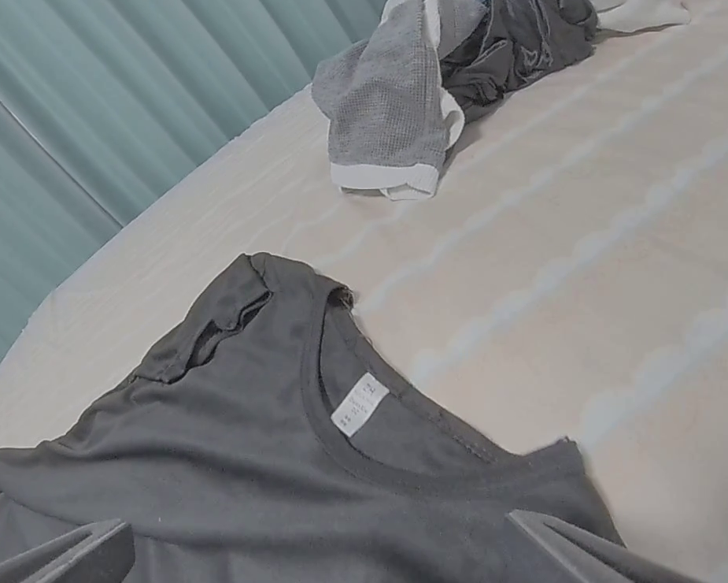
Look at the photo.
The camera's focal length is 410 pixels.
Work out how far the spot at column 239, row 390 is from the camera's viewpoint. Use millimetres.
Somewhere near 262 mm.
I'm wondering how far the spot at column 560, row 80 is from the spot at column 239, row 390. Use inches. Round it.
approx 16 in
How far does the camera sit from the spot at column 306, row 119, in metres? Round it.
The depth is 0.78 m.
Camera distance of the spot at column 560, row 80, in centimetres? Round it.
About 36 cm.
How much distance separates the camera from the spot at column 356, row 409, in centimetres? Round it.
It's 21 cm away.
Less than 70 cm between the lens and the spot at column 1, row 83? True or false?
false
